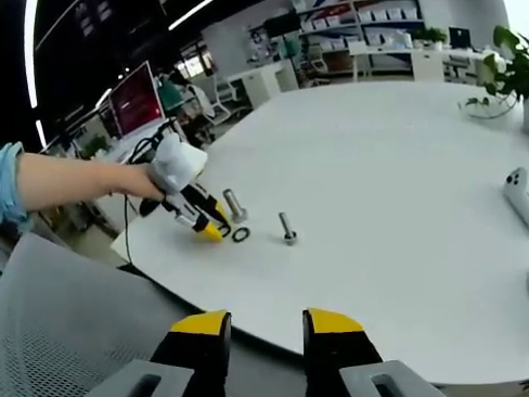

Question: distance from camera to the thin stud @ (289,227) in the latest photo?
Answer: 0.334 metres

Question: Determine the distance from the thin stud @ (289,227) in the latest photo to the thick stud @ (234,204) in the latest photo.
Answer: 0.135 metres

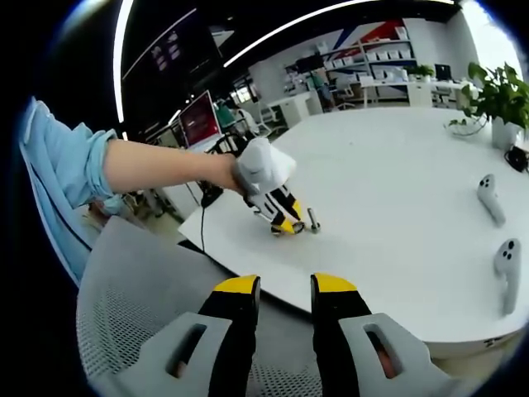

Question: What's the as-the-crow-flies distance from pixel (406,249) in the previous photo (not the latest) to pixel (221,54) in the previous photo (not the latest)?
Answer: 5.840 metres

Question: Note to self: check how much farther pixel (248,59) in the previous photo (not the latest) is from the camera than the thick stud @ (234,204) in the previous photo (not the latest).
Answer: 4.180 metres

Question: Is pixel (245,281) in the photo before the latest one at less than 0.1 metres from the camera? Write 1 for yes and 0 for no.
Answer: 0

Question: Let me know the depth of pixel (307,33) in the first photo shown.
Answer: 4.221 metres

